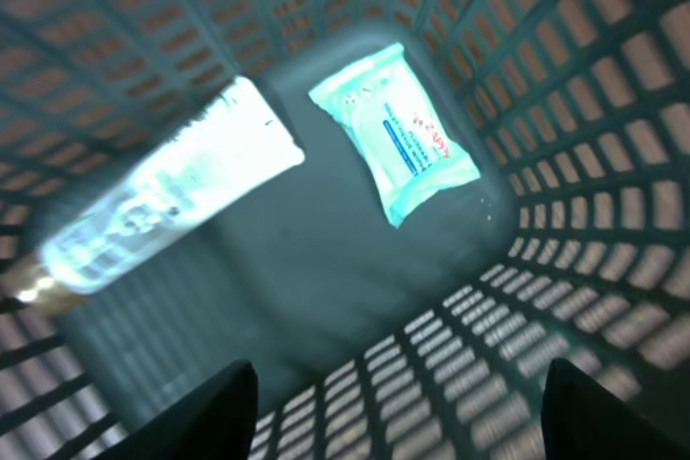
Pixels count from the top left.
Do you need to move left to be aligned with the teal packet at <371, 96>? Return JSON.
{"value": true}
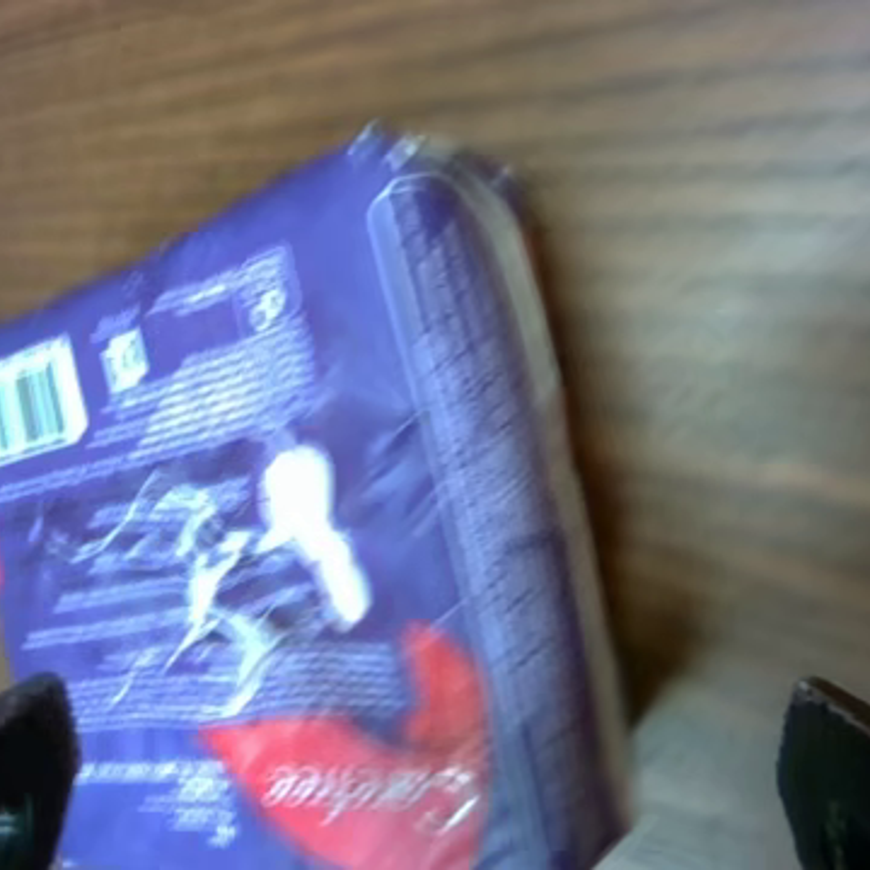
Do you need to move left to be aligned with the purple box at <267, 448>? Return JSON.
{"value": true}
